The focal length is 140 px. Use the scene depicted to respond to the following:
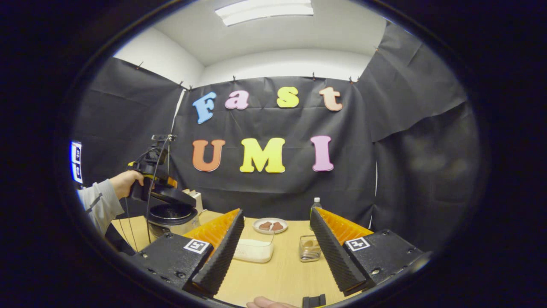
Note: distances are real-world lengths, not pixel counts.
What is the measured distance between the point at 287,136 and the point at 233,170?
1.714ft

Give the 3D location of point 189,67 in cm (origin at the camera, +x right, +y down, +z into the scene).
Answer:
(-137.9, -167.4, 144.6)

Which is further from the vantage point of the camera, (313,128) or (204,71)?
(204,71)

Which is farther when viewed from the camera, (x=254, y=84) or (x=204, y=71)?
(x=204, y=71)

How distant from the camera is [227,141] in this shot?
42.20 inches

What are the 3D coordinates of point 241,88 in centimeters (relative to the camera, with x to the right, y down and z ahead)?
(-29.5, -73.4, 111.4)

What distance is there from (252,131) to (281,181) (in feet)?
1.645

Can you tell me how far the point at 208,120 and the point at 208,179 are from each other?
0.579 m

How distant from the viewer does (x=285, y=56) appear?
146.2 centimetres

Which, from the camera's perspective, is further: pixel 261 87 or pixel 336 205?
pixel 261 87

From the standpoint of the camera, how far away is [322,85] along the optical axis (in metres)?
1.062

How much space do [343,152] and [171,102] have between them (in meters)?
1.676

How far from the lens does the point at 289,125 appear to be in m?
1.067

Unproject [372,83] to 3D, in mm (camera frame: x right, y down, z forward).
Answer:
(792, -667, 707)

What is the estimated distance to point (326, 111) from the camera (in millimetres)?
1020

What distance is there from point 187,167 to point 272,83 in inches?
44.92

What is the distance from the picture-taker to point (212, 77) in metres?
1.649

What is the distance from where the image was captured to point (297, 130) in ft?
3.456

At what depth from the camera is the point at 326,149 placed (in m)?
0.970

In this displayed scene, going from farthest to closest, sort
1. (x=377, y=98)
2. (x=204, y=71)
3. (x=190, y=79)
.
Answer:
1. (x=204, y=71)
2. (x=190, y=79)
3. (x=377, y=98)

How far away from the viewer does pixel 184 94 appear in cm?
112.2

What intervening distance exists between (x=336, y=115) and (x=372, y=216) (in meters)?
0.990

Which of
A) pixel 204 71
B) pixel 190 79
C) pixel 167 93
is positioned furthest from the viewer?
pixel 204 71
